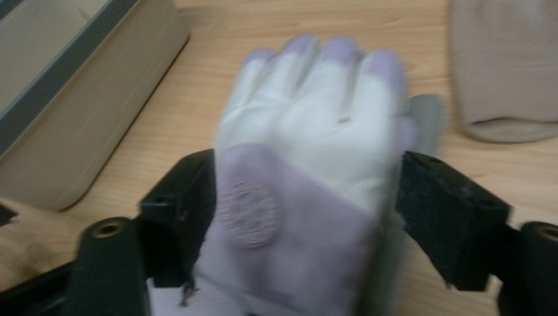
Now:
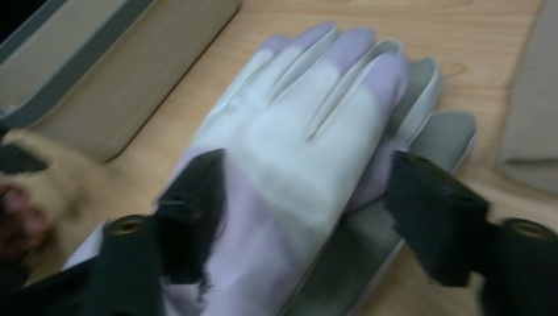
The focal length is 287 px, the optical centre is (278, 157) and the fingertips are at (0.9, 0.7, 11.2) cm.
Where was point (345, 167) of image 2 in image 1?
[381, 139]
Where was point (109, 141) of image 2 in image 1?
[72, 183]
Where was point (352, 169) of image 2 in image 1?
[386, 139]
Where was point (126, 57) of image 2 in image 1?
[88, 88]
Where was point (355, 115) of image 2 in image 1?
[377, 97]
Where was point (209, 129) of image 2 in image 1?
[237, 129]
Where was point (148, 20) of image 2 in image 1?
[107, 49]
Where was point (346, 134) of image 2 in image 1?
[374, 113]
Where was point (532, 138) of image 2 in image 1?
[481, 106]
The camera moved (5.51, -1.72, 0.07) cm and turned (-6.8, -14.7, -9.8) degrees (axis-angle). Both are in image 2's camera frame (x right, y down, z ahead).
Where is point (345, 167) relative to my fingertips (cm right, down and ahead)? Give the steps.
Same point in image 1: (381, 139)
Lens distortion: small
Corrected for the turn = (381, 139) rotated by (6.8, 14.7, 9.8) degrees = (482, 127)
Parallax in x = 482 - 345 = 137 px
Pixels from centre = 482 - 278 = 204 px
Depth = (focal length * move right - pixels from centre * move ahead) / parallax = (287 * 5.51 - 204 * 0.07) / 137 = (1581.37 - 14.28) / 137 = 1567.09 / 137 = 11.4 cm
Right of the camera = (x - centre x) * depth / focal length = (345 - 278) * 11.4 / 287 = 2.7 cm
Down from the camera = (y - centre y) * depth / focal length = (167 - 157) * 11.4 / 287 = 0.4 cm
Offset = (right, down, depth) - fingertips = (2.7, 0.4, 11.4) - (0.9, 0.7, 11.2) = (1.8, -0.3, 0.2) cm
If I closed now, would that point be between the fingertips? yes
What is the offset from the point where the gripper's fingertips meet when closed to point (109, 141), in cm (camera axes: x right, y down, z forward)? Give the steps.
Same point in image 1: (72, 183)
Lens distortion: small
Corrected for the turn = (72, 183) rotated by (6.8, 14.7, 9.8) degrees = (169, 123)
Parallax in x = 169 - 109 = 60 px
Pixels from centre = 169 - 278 = -109 px
Depth = (focal length * move right - pixels from centre * move ahead) / parallax = (287 * 5.51 - (-109) * 0.07) / 60 = (1581.37 - (-7.63)) / 60 = 1589 / 60 = 26.5 cm
Right of the camera = (x - centre x) * depth / focal length = (109 - 278) * 26.5 / 287 = -15.6 cm
Down from the camera = (y - centre y) * depth / focal length = (141 - 157) * 26.5 / 287 = -1.5 cm
Offset = (right, down, depth) - fingertips = (-15.6, -1.5, 26.5) - (0.9, 0.7, 11.2) = (-16.5, -2.2, 15.3) cm
If I closed now, would that point be between the fingertips? no
